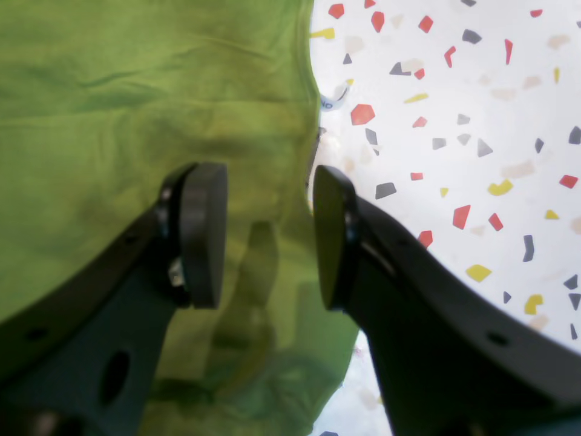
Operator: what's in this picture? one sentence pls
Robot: A dark two-fingered gripper is held over a creased olive-green cloth lying on a white speckled surface.
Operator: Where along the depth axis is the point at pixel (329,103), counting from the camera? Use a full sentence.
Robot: The point at pixel (329,103) has a depth from the camera of 7.7 inches.
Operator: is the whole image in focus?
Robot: No, the cloth and surface look fairly sharp but the gripper in the foreground is blurry.
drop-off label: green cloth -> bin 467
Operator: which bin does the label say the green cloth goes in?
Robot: bin 467
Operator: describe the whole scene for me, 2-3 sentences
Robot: An olive-green cloth with visible creases covers the left side and much of the bottom of the view. It lies on a white surface scattered with red, yellow and grey chips in a terrazzo-style pattern. Two dark, blurry gripper fingers reach in from the bottom corners, over the cloth and its edge.
